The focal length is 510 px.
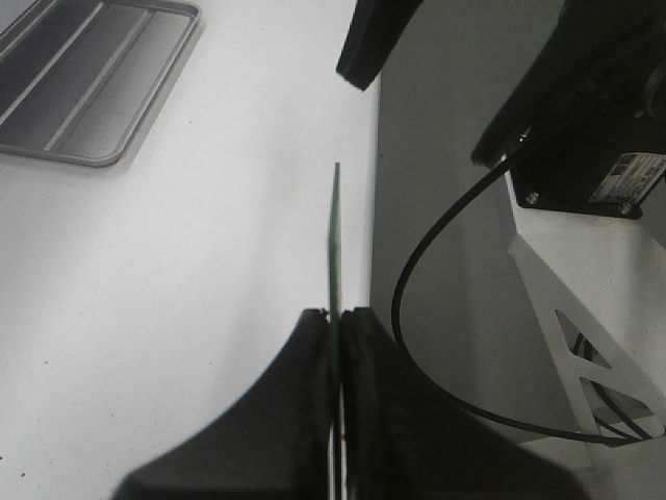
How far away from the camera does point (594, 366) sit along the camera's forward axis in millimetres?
371

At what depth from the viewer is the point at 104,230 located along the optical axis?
32.9cm

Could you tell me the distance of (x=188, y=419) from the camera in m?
0.258

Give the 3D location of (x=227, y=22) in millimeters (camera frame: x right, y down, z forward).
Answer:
(-106, -204, 513)

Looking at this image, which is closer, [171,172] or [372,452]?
[372,452]

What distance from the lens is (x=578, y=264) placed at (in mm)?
361

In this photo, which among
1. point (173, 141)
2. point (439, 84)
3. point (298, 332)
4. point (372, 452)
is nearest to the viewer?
point (372, 452)

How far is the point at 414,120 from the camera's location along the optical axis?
5.563 ft

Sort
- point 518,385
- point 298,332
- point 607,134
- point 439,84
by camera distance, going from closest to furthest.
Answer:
point 298,332 < point 607,134 < point 518,385 < point 439,84

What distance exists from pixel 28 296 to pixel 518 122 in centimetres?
27.6

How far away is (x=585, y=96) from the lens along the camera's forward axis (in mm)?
326

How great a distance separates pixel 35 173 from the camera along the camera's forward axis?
0.353m

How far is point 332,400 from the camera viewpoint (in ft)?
0.351

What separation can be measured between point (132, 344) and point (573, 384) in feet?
1.089

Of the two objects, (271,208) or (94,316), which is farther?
(271,208)

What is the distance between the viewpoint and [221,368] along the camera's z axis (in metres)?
0.277

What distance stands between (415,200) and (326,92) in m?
1.028

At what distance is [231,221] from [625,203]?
0.937 feet

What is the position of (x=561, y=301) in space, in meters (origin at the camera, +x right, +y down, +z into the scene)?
(0.162, 0.053, 0.365)

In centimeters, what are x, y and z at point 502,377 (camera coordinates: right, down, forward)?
(36.5, 32.7, 111.4)

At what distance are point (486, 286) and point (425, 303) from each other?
0.172 metres

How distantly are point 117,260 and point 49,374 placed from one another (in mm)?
76

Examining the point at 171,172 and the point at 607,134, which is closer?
the point at 607,134
